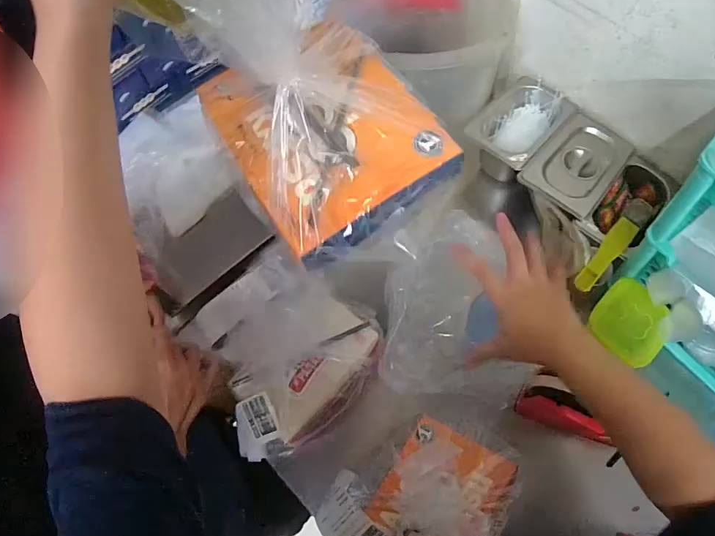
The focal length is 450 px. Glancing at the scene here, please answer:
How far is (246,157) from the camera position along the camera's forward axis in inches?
14.97

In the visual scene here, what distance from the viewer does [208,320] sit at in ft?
2.069

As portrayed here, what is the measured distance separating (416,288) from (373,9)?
0.485 metres

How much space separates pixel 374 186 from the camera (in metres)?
0.366

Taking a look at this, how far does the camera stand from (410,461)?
0.418m

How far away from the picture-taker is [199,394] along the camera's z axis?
0.431 m

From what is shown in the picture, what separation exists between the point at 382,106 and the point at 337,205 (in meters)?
0.104

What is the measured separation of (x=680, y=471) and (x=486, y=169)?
53.0 centimetres

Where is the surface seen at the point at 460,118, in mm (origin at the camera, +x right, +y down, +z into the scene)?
(148, -223, 634)

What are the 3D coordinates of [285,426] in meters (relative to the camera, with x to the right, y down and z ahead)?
(-0.093, 0.187, 0.516)

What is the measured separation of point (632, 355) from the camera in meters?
0.447

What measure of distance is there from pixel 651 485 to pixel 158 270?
27.65 inches

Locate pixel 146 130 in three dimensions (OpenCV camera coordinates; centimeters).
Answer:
(-41.2, -24.7, 76.2)

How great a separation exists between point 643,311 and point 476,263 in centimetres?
23.2

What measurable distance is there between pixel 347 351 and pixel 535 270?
238mm

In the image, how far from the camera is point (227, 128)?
0.394 m

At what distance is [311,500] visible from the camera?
0.530 m

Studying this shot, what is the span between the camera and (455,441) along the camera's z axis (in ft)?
1.378
